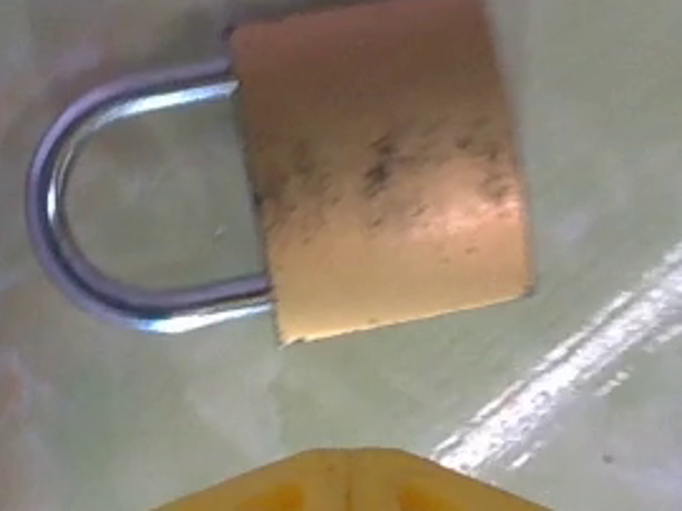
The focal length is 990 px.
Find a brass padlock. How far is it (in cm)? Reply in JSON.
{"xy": [378, 162], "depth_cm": 14.1}
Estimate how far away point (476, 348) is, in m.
0.161
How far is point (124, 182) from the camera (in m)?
0.154
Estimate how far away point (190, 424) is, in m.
0.156
